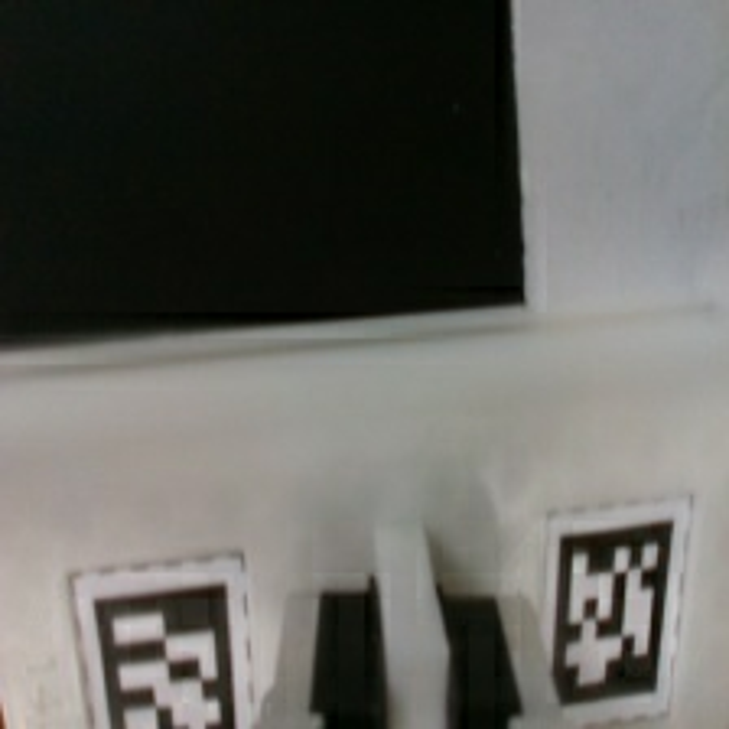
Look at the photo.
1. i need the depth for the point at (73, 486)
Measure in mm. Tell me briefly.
Roughly 70 mm.
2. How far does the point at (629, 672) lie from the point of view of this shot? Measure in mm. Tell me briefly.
The camera is 83 mm from the point at (629, 672).
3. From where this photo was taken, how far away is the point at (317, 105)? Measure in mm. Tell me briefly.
I'd say 81 mm.
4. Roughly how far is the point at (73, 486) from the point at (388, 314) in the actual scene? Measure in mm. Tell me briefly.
Somewhere around 47 mm.
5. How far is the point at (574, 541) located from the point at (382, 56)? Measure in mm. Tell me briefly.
Approximately 51 mm.
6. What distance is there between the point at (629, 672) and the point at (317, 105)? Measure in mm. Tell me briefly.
Just about 71 mm.
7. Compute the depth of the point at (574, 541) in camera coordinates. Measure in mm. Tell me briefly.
78 mm.
